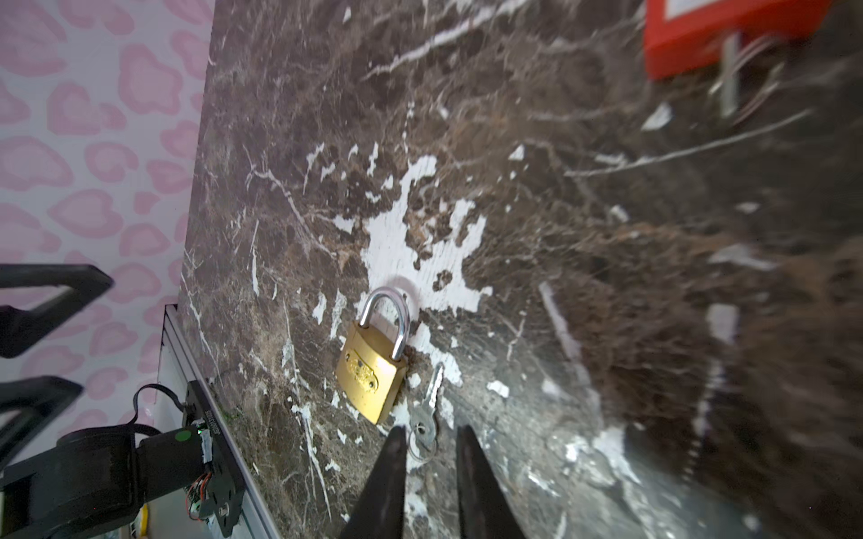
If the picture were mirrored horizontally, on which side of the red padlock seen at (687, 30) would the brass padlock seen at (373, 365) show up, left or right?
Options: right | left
right
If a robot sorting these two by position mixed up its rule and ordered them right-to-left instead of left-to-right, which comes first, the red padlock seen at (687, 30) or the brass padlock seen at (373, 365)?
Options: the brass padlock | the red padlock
the red padlock
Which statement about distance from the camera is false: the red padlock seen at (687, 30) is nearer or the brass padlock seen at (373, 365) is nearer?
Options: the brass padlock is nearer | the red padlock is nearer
the brass padlock is nearer
